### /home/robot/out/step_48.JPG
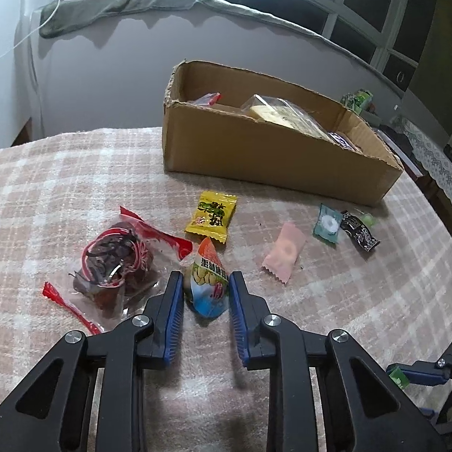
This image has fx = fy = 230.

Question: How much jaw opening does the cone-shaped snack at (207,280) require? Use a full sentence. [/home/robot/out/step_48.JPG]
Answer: The cone-shaped snack at (207,280) is approximately 2.3 centimetres in width.

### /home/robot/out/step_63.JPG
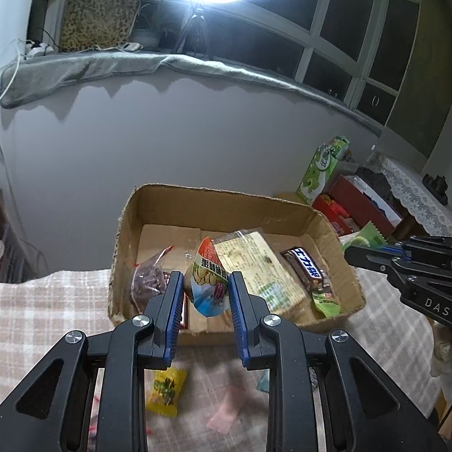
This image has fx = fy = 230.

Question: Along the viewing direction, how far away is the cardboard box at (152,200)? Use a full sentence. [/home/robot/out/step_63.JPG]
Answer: From the lens, the cardboard box at (152,200) is about 26.9 centimetres away.

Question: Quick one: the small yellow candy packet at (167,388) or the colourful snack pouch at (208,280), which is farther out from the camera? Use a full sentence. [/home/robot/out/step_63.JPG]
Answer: Of the colourful snack pouch at (208,280) and the small yellow candy packet at (167,388), the more remote from the camera is the small yellow candy packet.

